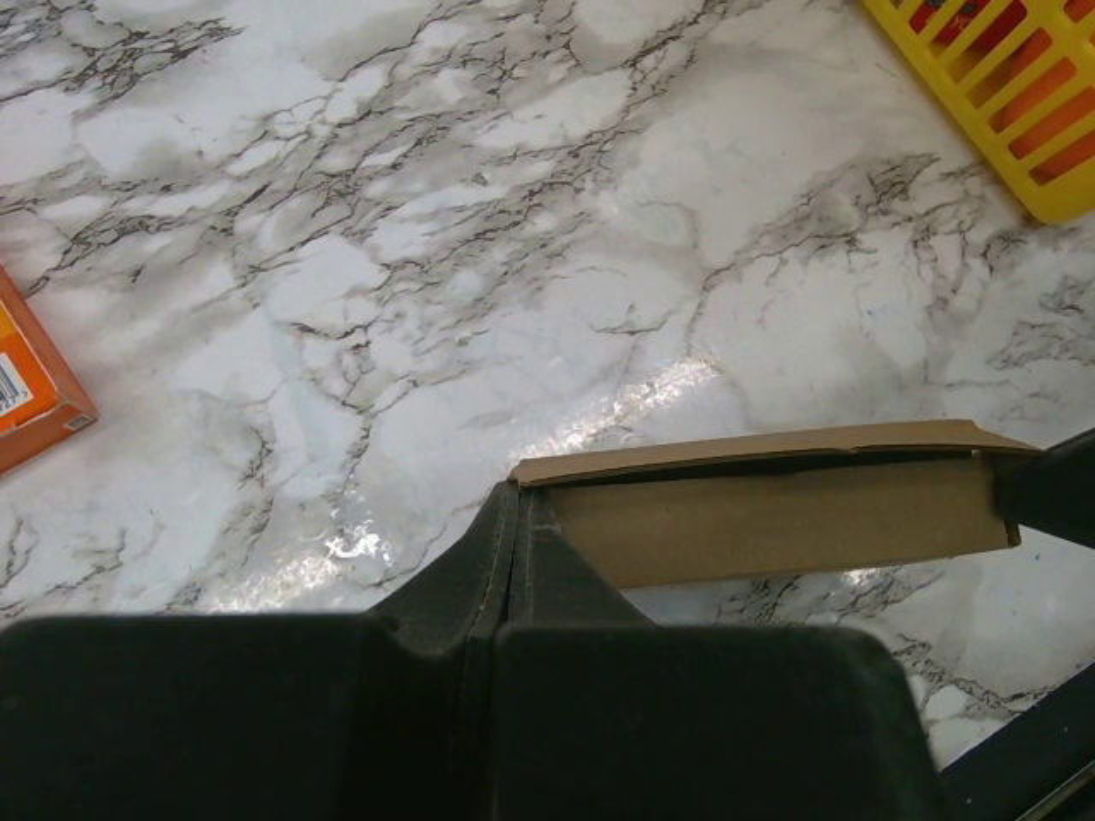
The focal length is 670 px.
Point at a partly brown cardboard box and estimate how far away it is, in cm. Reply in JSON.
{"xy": [868, 495], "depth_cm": 16.8}
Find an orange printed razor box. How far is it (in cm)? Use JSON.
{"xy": [47, 406], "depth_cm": 20.3}
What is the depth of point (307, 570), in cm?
22.3
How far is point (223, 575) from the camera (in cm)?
21.9
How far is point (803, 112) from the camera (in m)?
0.30
